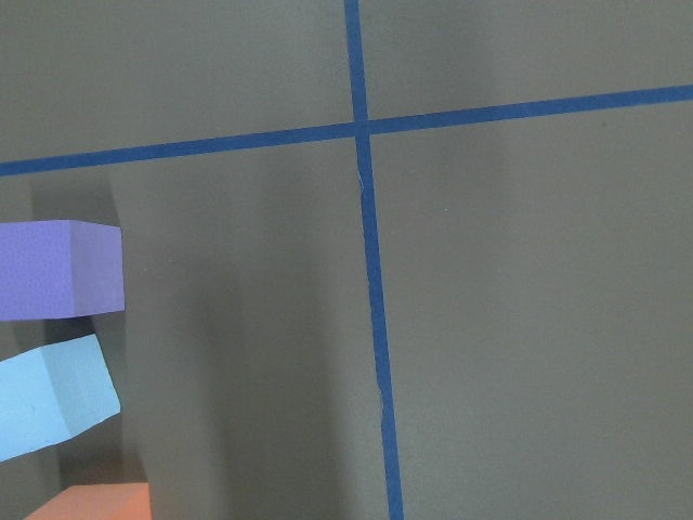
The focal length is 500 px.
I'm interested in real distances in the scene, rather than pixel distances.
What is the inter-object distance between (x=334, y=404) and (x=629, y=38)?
32.4cm

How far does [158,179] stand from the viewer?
1.194 ft

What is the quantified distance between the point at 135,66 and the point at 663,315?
1.347 ft

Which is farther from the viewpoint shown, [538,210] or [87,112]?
[87,112]

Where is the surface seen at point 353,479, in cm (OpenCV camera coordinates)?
(0.5, 15.6, 35.3)

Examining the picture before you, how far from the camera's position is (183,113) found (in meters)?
0.362

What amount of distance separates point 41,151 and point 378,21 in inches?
10.43

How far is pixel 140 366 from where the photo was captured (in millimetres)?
366

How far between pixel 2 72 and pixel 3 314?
192mm

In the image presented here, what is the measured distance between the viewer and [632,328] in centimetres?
33.9

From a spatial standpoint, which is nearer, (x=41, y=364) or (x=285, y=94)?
(x=41, y=364)

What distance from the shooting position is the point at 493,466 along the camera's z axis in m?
0.346

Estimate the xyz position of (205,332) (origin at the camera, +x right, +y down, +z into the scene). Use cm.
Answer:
(-10.2, 5.3, 36.1)

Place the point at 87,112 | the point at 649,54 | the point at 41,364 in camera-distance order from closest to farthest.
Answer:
1. the point at 41,364
2. the point at 649,54
3. the point at 87,112

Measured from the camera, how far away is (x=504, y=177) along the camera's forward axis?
34.5 cm

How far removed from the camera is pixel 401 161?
351mm

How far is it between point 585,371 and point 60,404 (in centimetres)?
34.3

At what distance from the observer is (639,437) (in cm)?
33.8

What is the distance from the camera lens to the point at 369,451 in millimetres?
352

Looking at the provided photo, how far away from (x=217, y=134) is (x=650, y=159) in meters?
0.301

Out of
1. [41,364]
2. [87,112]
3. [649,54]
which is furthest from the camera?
[87,112]

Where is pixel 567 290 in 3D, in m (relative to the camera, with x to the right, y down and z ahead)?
(0.151, 0.022, 0.342)
